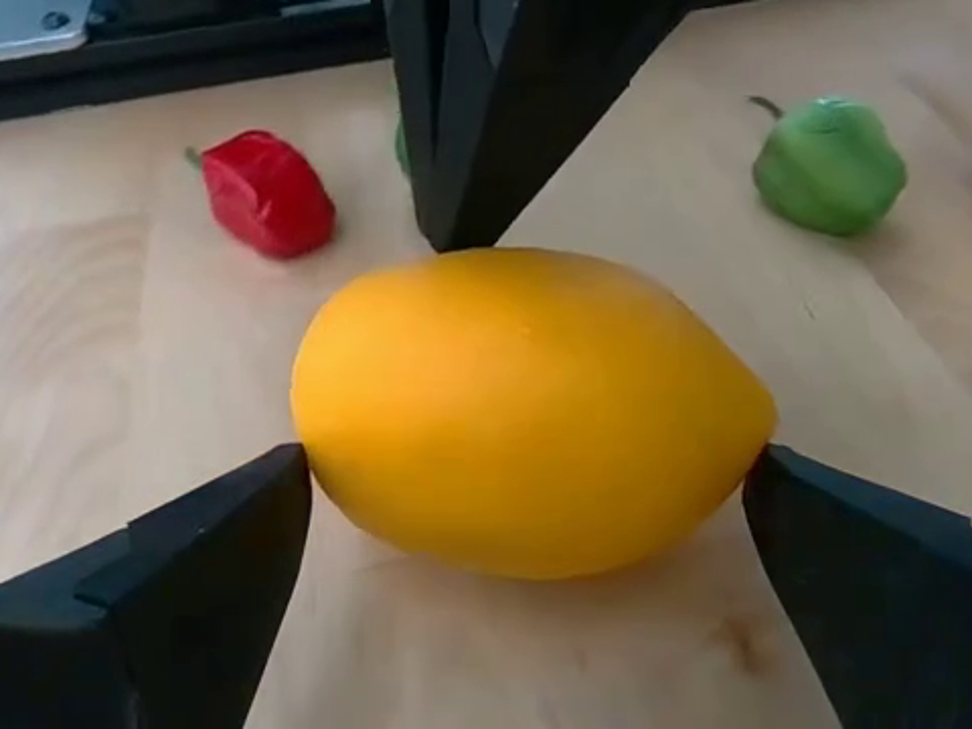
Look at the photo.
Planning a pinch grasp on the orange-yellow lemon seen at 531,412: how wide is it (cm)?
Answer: Approximately 4.8 cm.
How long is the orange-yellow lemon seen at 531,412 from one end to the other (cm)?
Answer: Approximately 7.0 cm.
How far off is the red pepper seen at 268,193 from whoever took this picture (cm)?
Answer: Approximately 16.3 cm.
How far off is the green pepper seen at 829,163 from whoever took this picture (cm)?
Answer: Approximately 15.8 cm.
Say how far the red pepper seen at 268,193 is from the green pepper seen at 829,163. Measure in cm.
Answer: Approximately 13.8 cm.
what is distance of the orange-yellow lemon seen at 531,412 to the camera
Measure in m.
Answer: Approximately 0.083 m.
